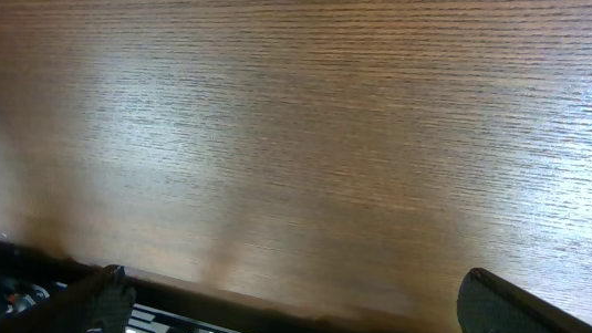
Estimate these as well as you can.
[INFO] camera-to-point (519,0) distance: 12.6 centimetres
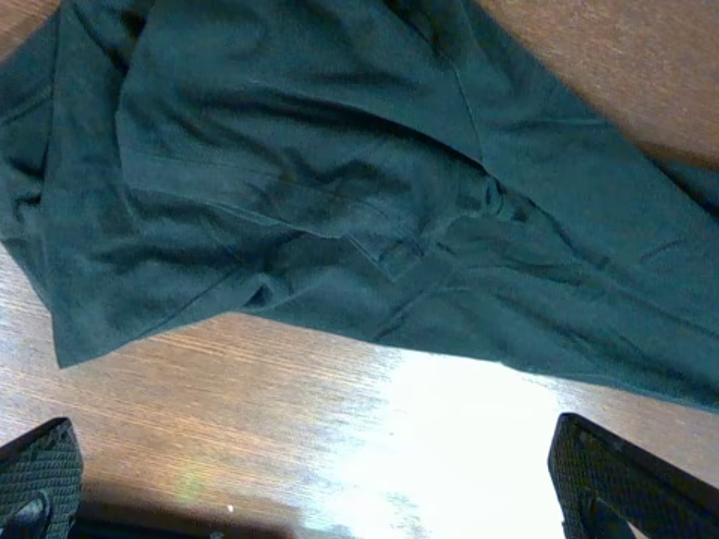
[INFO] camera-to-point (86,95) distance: 22.9 centimetres
